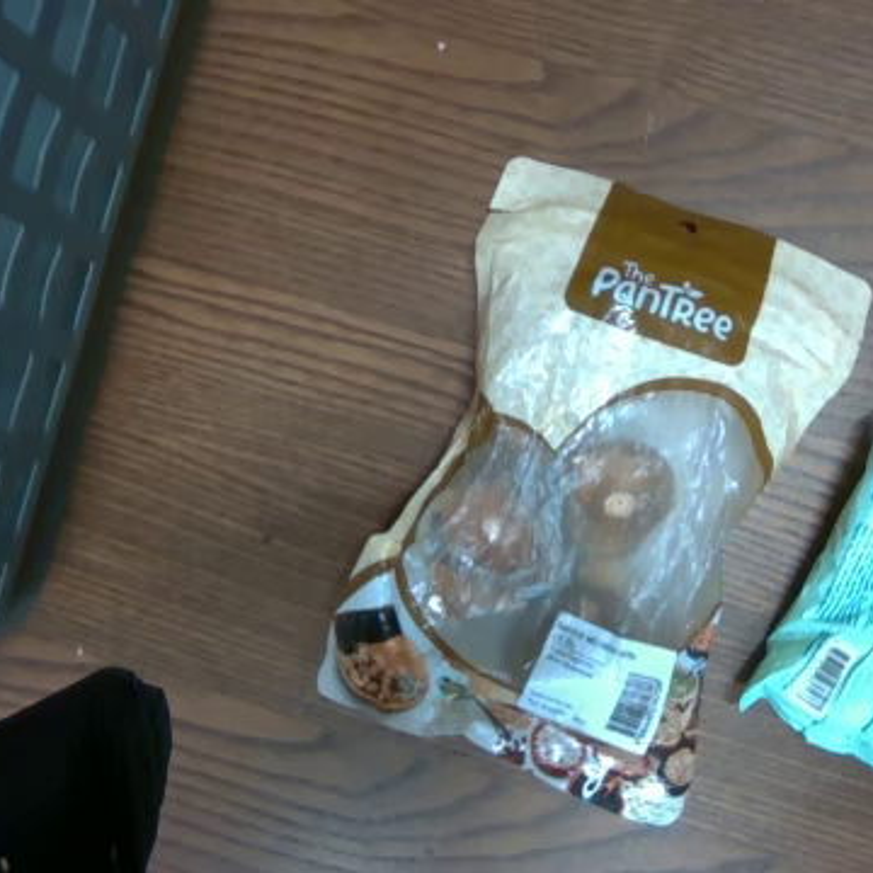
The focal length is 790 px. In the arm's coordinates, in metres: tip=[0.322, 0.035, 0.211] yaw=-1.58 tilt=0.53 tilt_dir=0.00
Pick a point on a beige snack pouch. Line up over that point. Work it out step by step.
Beige snack pouch: pixel (522, 634)
Spot straight below the gripper: (532, 572)
Gap right in the picture ≈ -0.004 m
Gap up in the picture ≈ -0.021 m
Picture right, in the arm's axes = (cos(yaw), sin(yaw)) = (cos(-1.58), sin(-1.58)) = (-0.009, -1.000)
Picture up, in the arm's axes = (-sin(yaw), cos(yaw)) = (1.000, -0.009)
Move = gap right × picture right + gap up × picture up = -0.004 × (-0.009, -1.000) + (-0.021) × (1.000, -0.009) = (-0.021, 0.004) m
New position = tip + move = (0.322, 0.035) + (-0.021, 0.004) = (0.301, 0.039) m
Distance to move = √((-0.021)² + 0.004²) = 0.021 m
Lined up already (within 0.02 m)? 0.021 ≥ 0.02, so no
